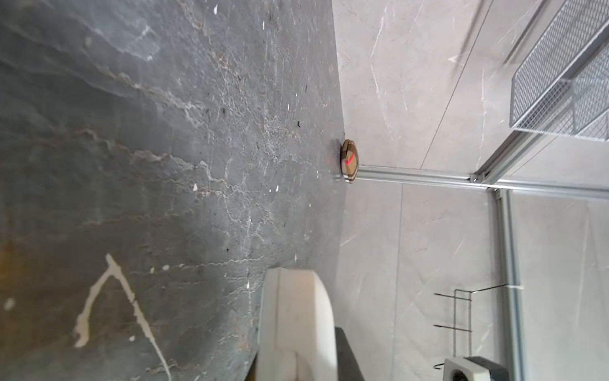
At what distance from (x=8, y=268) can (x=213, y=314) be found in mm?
103

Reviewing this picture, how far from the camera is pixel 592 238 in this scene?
763 mm

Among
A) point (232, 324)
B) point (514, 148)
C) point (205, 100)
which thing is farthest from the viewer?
point (514, 148)

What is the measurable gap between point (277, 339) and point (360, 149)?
800 mm

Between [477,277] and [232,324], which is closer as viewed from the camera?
[232,324]

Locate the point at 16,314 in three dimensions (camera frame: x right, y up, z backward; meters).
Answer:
(-0.069, -0.028, -0.066)

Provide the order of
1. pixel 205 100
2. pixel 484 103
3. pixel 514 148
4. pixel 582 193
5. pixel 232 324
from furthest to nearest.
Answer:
pixel 582 193, pixel 514 148, pixel 484 103, pixel 232 324, pixel 205 100

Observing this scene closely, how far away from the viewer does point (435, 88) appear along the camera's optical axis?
55.6cm

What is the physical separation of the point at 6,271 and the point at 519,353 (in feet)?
3.100

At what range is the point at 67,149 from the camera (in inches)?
2.89

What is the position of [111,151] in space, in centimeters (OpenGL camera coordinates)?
(-6.0, 1.1, -8.6)

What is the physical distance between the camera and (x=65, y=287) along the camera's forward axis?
0.249 feet

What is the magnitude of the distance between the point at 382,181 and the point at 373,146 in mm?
169

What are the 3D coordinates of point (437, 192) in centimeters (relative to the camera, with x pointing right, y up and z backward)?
(42.9, -0.4, -88.7)

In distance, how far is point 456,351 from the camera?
2.407ft

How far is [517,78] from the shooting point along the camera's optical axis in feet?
1.492

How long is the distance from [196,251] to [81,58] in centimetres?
8.5

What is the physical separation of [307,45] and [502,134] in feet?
1.962

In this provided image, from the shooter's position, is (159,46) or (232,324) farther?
(232,324)

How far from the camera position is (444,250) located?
82.6cm

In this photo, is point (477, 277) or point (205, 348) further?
point (477, 277)

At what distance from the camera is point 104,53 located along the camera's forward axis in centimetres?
8.1

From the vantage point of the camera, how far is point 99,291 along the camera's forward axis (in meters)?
0.086
